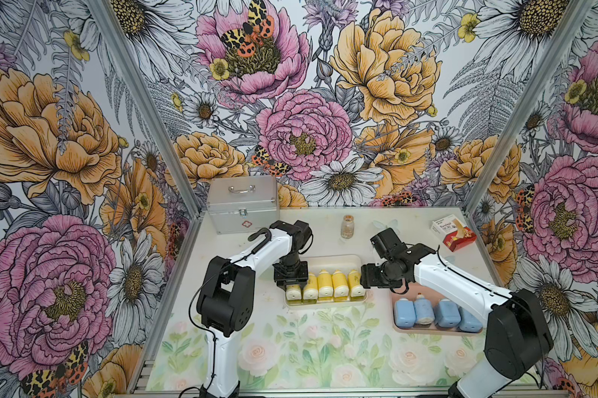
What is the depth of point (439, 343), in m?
0.88
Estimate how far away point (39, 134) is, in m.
0.57
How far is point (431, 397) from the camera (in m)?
0.77
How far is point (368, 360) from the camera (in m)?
0.84
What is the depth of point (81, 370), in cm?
67.9
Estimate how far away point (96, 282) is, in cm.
72.1
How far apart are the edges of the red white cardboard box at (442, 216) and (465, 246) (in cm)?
14.5
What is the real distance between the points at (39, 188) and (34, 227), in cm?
8.0
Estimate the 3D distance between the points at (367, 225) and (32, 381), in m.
1.02
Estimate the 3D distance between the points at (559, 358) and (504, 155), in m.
0.67
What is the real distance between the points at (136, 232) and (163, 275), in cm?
21.4
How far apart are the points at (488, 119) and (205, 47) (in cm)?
91.7
